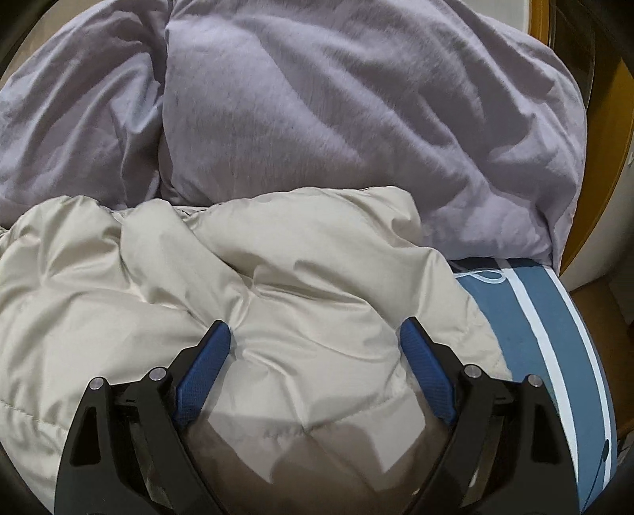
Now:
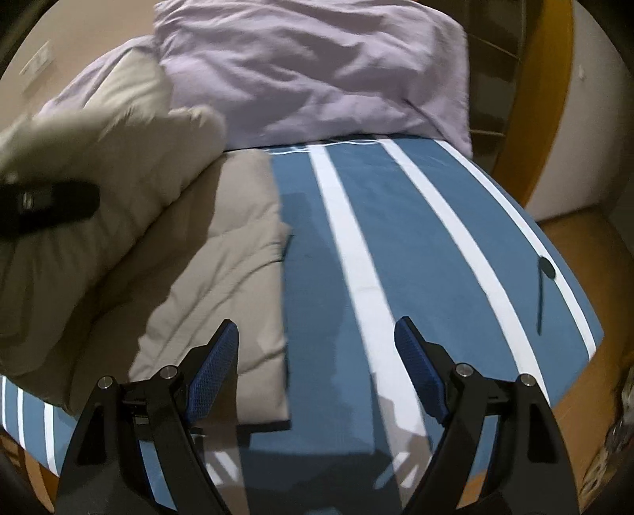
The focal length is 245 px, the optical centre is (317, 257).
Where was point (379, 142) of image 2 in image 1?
[505, 276]
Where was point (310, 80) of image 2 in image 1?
[464, 156]
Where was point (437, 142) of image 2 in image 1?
[546, 270]
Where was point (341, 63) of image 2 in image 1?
[506, 140]
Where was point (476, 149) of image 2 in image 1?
hidden
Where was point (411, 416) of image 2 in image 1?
out of view
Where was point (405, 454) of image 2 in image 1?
out of view
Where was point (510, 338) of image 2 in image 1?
out of view
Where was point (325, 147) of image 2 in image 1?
hidden
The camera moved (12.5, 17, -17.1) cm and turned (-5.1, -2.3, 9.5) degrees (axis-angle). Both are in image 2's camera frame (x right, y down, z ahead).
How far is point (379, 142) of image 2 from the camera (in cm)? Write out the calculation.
Same point in image 1: (505, 276)
Lens distortion: too large to triangulate
Depth by eye ≈ 39.2 cm
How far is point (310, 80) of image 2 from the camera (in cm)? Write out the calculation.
Same point in image 1: (464, 156)
Lens distortion: too large to triangulate
Depth by eye ≈ 32.3 cm
